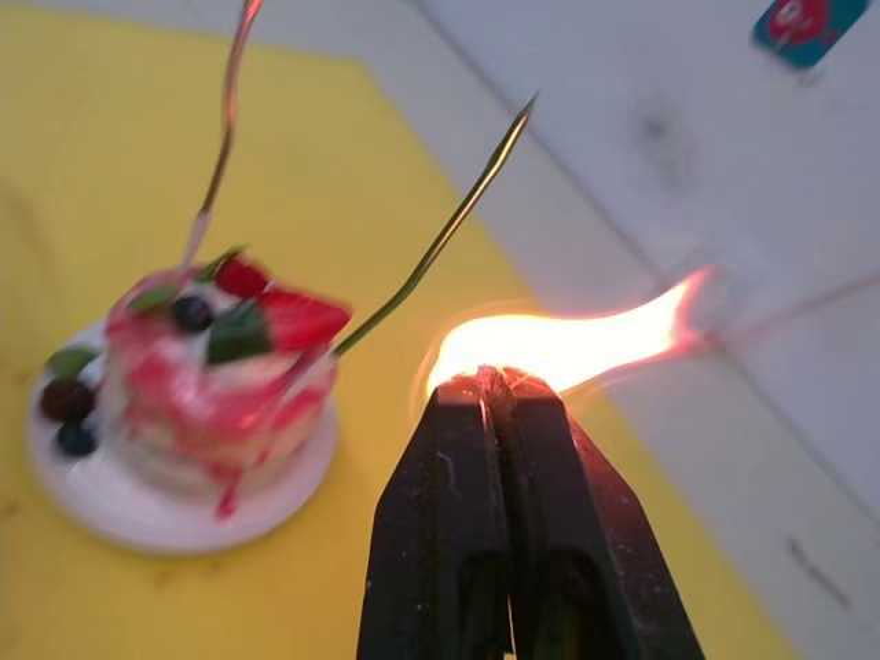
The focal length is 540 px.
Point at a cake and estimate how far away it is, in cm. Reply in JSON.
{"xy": [222, 367], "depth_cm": 18.5}
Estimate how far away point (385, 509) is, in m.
0.067
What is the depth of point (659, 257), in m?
0.632
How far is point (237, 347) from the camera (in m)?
0.181
